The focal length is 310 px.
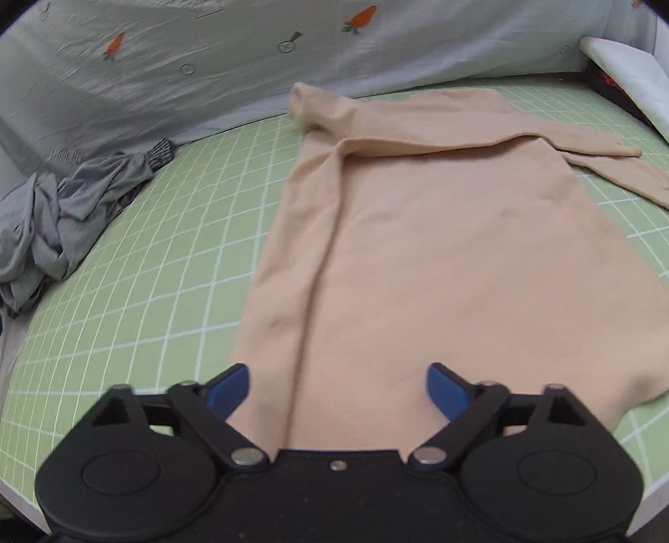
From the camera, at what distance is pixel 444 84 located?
46.3 cm

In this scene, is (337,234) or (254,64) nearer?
(337,234)

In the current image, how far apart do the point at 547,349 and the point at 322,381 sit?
13.3 cm

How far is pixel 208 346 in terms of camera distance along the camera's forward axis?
0.208 metres

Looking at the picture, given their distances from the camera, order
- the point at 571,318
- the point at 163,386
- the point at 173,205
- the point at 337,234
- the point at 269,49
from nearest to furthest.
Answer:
the point at 571,318 < the point at 163,386 < the point at 337,234 < the point at 173,205 < the point at 269,49

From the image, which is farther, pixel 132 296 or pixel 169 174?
pixel 169 174

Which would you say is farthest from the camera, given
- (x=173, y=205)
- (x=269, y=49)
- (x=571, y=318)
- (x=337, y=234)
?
(x=269, y=49)

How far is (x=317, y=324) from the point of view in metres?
0.196

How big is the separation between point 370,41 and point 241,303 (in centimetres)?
49.3

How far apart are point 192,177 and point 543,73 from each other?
71.8 cm

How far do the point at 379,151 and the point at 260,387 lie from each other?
0.815 feet

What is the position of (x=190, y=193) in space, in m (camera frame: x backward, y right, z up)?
(-0.378, -0.205, 0.133)

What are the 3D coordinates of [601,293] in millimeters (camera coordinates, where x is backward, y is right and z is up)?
(-156, 178, -3)

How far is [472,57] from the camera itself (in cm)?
40.1

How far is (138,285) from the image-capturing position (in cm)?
27.7

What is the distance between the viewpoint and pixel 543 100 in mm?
379

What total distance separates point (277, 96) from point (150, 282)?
42.6 cm

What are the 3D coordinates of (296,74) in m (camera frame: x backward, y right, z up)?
(-0.462, -0.079, 0.391)

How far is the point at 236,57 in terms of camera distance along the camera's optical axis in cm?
41.8

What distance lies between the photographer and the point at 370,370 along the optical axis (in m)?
0.169

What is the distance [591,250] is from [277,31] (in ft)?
1.808

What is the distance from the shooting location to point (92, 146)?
19.99 inches
